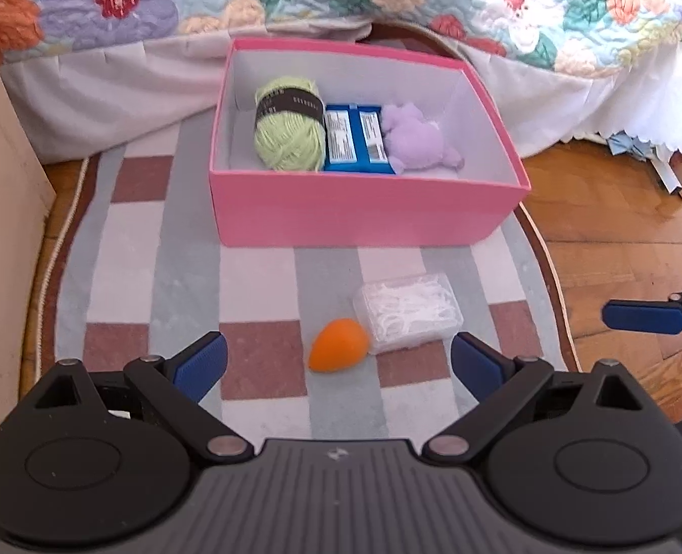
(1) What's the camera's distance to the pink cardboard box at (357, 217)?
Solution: Around 324 mm.
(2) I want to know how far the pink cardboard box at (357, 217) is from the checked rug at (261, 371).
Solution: I get 154 mm.
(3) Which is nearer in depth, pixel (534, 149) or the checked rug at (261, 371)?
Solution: The checked rug at (261, 371) is in front.
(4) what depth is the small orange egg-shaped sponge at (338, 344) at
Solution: That's 292 mm.
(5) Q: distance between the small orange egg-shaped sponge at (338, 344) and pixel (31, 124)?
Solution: approx 407 mm
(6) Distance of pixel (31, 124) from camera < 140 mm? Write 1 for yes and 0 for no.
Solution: 0
